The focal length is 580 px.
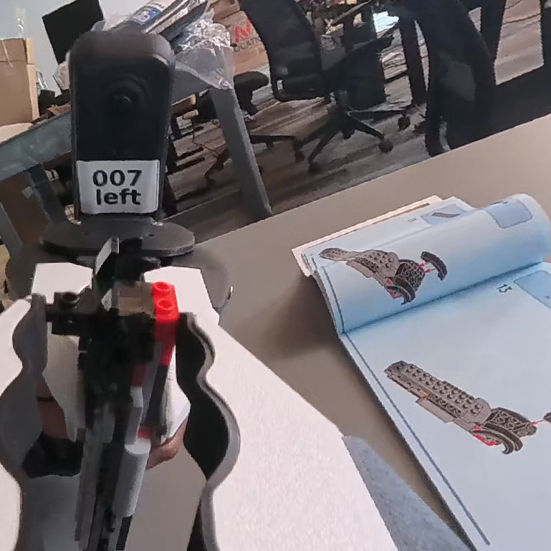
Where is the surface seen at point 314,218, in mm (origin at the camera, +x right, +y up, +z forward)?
(30, 50, 610)

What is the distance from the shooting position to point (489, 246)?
0.392 meters

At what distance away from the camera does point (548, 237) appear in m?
0.392

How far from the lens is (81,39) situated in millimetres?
247

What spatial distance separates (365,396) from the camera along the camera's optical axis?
34.2 cm

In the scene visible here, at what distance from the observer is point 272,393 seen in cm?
10.5

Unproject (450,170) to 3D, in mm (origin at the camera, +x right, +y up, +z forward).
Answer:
(146, 87, 607)

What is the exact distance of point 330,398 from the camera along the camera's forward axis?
1.139ft

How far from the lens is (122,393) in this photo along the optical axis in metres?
0.147

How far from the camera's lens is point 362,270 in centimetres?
39.6

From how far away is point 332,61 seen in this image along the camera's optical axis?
3.575m

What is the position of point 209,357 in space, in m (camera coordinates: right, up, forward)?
(-0.014, -0.017, 0.115)
